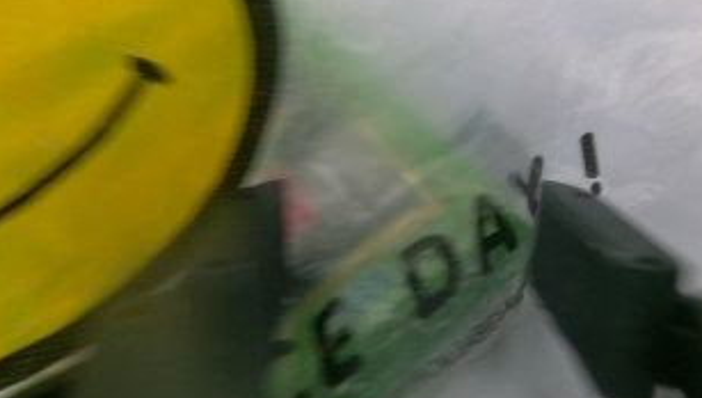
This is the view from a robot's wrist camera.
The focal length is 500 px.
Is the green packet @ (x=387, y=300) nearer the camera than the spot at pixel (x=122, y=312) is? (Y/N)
N
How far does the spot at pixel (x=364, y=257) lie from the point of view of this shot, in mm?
108 millimetres
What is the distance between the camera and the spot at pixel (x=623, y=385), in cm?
8.0 centimetres
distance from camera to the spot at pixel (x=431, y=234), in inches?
4.4 inches
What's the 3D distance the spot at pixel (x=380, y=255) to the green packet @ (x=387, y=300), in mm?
10 millimetres
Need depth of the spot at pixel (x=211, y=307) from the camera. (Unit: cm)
7.9 centimetres
